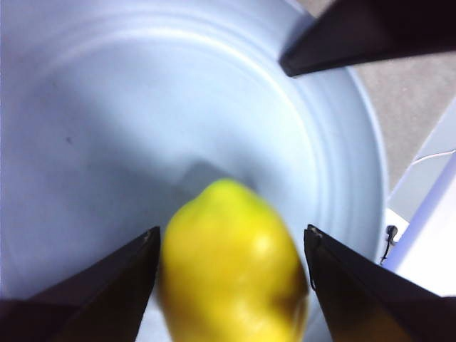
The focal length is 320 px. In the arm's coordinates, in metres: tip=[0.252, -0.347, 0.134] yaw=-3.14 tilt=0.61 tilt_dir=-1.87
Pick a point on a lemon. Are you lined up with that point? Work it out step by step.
Lemon: at (231, 268)
Where the gripper would land if it went straight down: (233, 236)
Error right in the picture ≈ -0.005 m
Error up in the picture ≈ -0.011 m
Picture right, in the arm's axes = (cos(yaw), sin(yaw)) = (cos(-3.14), sin(-3.14)) = (-1.000, -0.002)
Picture up, in the arm's axes = (-sin(yaw), cos(yaw)) = (0.002, -1.000)
Move = error right × picture right + error up × picture up = -0.005 × (-1.000, -0.002) + (-0.011) × (0.002, -1.000) = (0.005, 0.011) m
New position = tip + move = (0.252, -0.347) + (0.005, 0.011) = (0.257, -0.336) m
Length of the move = √(0.005² + 0.011²) = 0.012 m
Lined up (within 0.02 m)? 0.012 < 0.02, so yes
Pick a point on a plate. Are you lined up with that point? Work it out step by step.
Plate: at (128, 121)
Where the gripper would land if it went straight down: (233, 236)
Error right in the picture ≈ -0.049 m
Error up in the picture ≈ 0.061 m
Picture right, in the arm's axes = (cos(yaw), sin(yaw)) = (cos(-3.14), sin(-3.14)) = (-1.000, -0.002)
Picture up, in the arm's axes = (-sin(yaw), cos(yaw)) = (0.002, -1.000)
Move = error right × picture right + error up × picture up = -0.049 × (-1.000, -0.002) + 0.061 × (0.002, -1.000) = (0.049, -0.061) m
New position = tip + move = (0.252, -0.347) + (0.049, -0.061) = (0.301, -0.408) m
Length of the move = √(0.049² + (-0.061)²) = 0.078 m
Lined up (within 0.02 m)? 0.078 ≥ 0.02, so no
